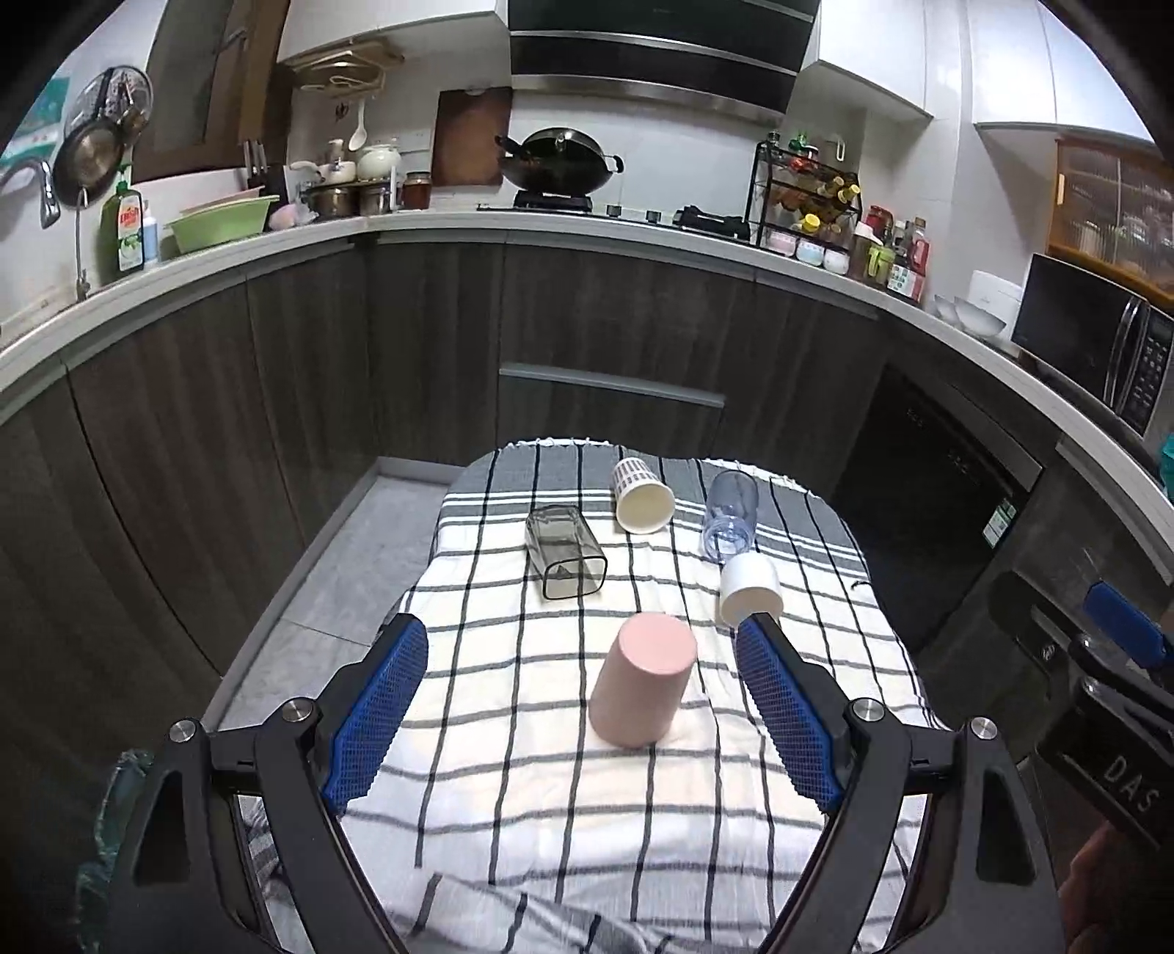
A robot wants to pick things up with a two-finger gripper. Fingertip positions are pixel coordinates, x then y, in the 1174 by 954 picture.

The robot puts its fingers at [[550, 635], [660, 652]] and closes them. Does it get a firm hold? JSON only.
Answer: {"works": false, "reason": "finger_hits_object"}

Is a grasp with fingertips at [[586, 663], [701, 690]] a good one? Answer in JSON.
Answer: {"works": true}

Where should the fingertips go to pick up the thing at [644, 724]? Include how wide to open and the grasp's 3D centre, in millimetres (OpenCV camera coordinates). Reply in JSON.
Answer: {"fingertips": [[594, 652], [698, 691]], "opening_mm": 84, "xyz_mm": [48, 129, 314]}

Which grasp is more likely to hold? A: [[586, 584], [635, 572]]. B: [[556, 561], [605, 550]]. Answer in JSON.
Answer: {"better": "B", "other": "off_balance"}

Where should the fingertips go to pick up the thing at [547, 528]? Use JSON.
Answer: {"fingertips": [[525, 547], [605, 564]]}

